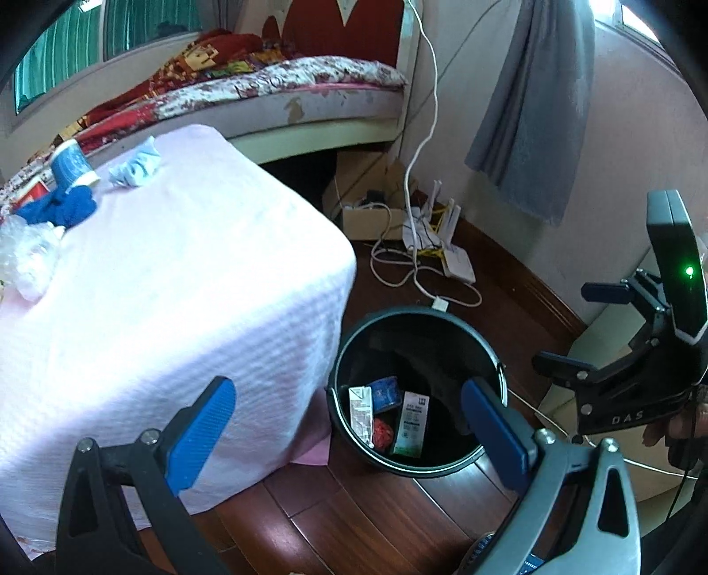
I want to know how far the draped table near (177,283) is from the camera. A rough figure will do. It's roughly 14 cm from the lens.
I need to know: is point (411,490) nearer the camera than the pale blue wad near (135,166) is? No.
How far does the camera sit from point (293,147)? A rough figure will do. Estimated at 69 cm.
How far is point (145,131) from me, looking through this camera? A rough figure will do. Around 39 cm.
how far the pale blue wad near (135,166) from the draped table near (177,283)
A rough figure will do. My estimate is 23 cm.
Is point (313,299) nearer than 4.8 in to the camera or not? No.
